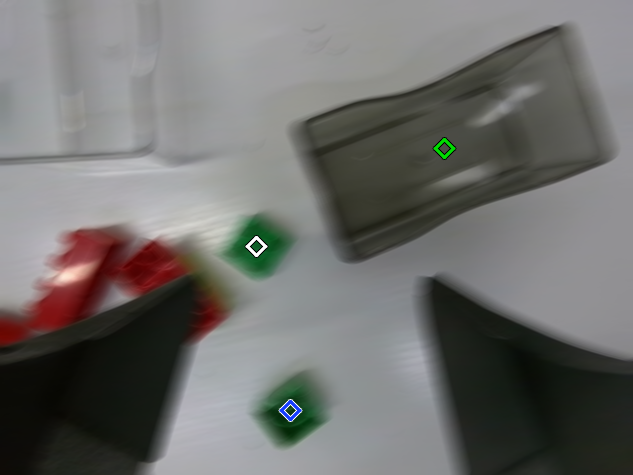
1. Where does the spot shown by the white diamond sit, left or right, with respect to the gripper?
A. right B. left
B
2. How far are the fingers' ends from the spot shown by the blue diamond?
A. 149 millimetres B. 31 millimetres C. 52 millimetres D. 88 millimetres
A
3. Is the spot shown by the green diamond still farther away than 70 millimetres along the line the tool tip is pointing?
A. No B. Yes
B
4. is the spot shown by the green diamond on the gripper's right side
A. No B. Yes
B
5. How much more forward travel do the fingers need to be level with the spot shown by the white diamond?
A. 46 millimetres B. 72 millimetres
B
